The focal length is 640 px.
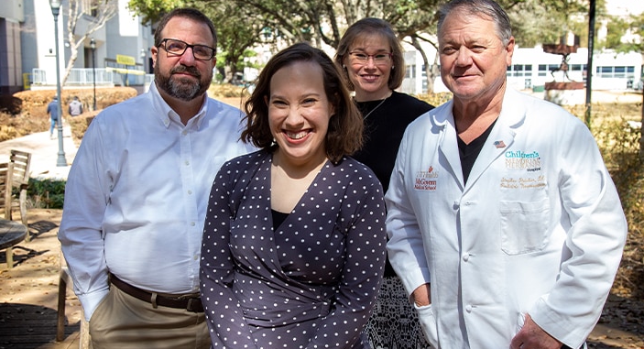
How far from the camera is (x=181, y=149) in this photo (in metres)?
2.82

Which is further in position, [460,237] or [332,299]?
[460,237]

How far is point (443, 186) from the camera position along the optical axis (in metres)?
2.56

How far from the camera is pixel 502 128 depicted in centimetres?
250

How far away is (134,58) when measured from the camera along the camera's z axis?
57.9 metres

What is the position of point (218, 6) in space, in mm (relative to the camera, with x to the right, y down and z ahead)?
(-3904, -6322, 24030)

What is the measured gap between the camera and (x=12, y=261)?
733cm

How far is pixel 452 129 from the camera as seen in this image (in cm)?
265

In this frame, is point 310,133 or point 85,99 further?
point 85,99

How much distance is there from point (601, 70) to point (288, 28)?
196 feet

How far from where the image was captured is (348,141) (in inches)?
86.6

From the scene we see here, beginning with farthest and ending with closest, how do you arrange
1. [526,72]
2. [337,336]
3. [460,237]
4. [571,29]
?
[526,72] → [571,29] → [460,237] → [337,336]

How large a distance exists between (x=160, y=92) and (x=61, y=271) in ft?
8.48

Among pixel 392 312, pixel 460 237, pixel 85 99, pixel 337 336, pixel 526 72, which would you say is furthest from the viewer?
pixel 526 72

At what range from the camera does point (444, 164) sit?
259 centimetres

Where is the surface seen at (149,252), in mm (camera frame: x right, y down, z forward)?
(-724, 328, 2679)

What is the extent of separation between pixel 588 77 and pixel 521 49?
201 ft

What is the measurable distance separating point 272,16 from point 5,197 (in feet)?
54.3

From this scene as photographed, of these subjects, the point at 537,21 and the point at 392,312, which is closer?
the point at 392,312

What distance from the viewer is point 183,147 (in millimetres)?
2820

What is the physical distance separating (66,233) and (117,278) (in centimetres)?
29

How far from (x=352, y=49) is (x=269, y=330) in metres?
1.78

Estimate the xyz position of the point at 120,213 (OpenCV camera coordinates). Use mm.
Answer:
(-865, 169, 2727)
